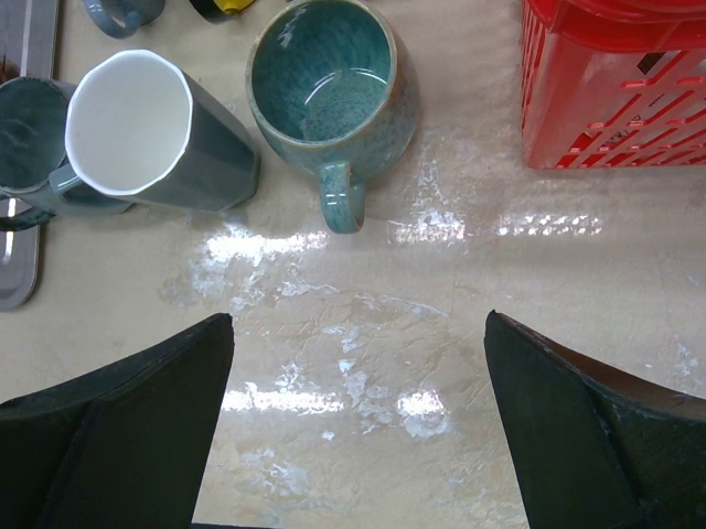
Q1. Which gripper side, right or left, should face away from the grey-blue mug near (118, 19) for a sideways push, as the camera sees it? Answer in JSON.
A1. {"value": "right"}

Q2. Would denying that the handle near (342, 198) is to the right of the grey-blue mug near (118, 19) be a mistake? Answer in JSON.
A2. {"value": "yes"}

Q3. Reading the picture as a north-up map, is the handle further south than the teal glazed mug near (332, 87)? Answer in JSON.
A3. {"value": "yes"}

